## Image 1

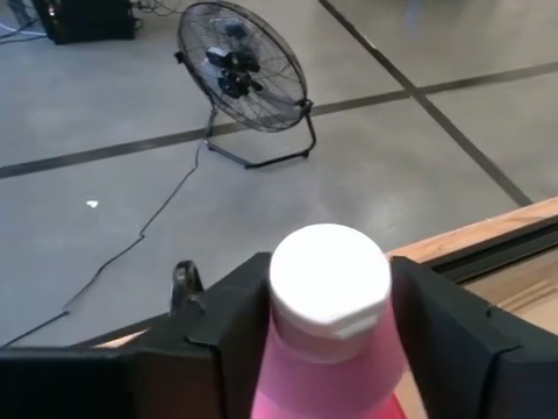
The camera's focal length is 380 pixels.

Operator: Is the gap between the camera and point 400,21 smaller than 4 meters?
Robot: Yes
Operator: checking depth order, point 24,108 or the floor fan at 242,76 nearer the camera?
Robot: The floor fan at 242,76
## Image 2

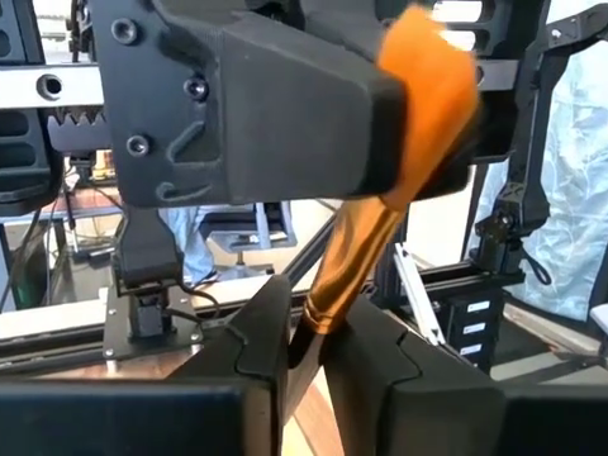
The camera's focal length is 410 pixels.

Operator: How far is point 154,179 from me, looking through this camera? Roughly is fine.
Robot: 0.1 meters
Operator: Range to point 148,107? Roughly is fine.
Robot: 0.1 meters
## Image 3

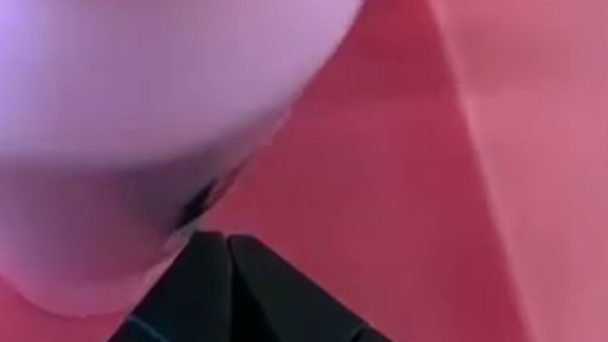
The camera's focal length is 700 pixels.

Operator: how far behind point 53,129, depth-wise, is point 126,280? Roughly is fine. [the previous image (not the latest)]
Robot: 0.4 meters
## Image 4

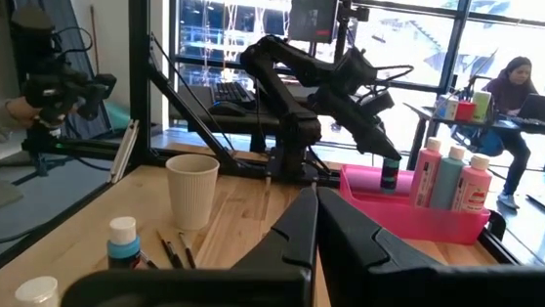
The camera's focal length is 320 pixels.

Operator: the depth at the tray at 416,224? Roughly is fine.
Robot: 0.5 meters
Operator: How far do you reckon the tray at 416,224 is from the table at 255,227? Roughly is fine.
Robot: 0.3 meters
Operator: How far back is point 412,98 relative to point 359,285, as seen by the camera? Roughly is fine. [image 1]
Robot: 1.9 meters
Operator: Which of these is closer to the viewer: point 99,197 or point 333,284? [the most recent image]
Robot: Point 333,284
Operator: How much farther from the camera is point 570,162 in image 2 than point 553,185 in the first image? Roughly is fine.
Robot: 0.4 meters
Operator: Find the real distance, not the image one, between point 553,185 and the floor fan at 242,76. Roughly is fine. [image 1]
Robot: 1.4 meters
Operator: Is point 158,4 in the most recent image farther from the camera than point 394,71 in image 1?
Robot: Yes
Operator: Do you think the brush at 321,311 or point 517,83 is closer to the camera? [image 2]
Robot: The brush at 321,311
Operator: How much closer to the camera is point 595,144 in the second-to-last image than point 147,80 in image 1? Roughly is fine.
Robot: 1.8 meters
